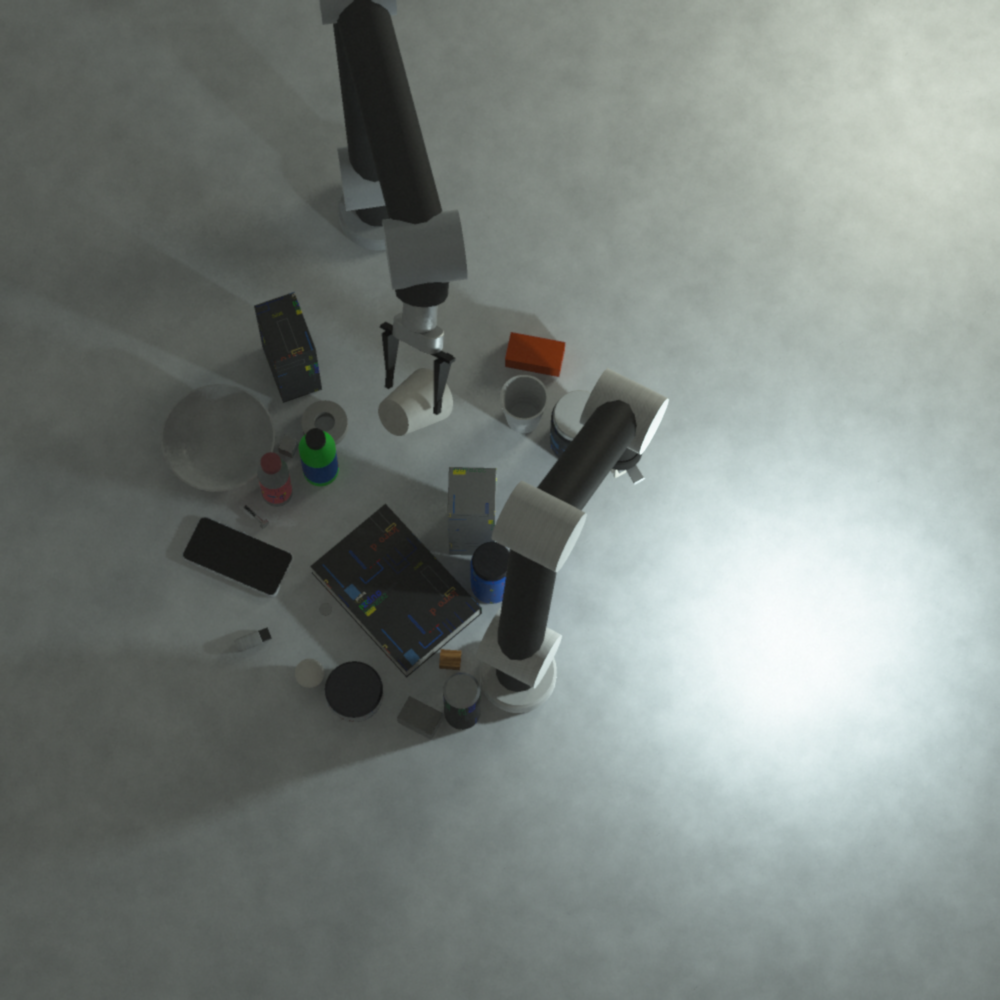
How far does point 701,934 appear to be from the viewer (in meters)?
4.101

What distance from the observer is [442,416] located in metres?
4.065

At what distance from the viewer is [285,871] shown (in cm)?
412.8

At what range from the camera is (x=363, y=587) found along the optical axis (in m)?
4.228

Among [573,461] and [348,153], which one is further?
[348,153]

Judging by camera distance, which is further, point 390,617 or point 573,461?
point 390,617

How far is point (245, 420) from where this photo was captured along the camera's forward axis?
433.4 centimetres

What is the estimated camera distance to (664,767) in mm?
4178

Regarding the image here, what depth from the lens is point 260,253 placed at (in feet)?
14.544

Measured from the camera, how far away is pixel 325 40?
14.926ft

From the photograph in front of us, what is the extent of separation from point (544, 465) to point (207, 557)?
0.523 m

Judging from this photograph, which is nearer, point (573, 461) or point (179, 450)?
point (573, 461)

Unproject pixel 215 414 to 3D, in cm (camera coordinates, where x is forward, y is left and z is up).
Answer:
(433.9, 43.0, 12.9)

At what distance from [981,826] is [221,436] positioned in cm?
126.5

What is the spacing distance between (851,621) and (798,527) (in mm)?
163

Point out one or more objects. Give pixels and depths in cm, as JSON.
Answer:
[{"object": "cup", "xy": [524, 402], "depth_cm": 435.0}, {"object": "block", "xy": [420, 717], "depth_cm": 416.9}]

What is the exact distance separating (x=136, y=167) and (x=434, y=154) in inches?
18.30

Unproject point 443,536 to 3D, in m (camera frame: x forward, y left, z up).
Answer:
(4.289, 0.084, -0.054)
